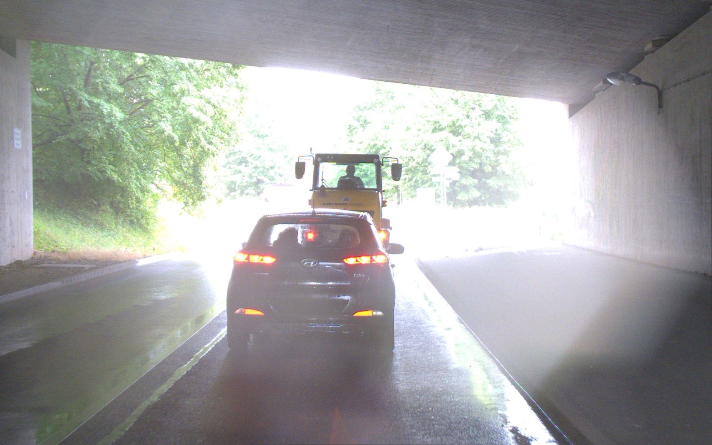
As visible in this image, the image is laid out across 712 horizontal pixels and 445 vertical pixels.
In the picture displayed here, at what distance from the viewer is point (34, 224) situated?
29057 mm

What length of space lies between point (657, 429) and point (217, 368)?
4999mm

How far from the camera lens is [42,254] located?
97.3ft

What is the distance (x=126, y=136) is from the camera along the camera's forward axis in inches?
1481

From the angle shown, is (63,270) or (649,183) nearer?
(63,270)

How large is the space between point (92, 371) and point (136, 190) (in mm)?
29665

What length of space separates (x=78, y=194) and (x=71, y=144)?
6.65ft

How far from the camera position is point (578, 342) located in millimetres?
12924

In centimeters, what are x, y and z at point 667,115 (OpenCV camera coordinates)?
(662, -216, 2683)

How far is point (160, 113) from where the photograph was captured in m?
42.5

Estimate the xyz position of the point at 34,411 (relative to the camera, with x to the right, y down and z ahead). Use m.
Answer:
(-2.36, 1.42, 9.39)

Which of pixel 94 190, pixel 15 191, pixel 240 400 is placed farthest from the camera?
pixel 94 190

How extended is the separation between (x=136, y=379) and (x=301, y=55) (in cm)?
2006

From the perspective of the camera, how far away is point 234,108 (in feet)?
122

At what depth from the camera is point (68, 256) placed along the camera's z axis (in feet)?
97.7

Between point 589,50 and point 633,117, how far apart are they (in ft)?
7.77

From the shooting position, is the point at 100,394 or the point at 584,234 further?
the point at 584,234

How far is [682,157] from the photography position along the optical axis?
25579mm

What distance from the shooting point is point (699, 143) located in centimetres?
2424

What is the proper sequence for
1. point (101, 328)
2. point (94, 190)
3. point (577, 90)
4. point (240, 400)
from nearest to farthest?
point (240, 400), point (101, 328), point (577, 90), point (94, 190)

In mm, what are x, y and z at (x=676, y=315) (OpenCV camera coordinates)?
(3984, 1196, 15679)

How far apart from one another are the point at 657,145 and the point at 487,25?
483 cm
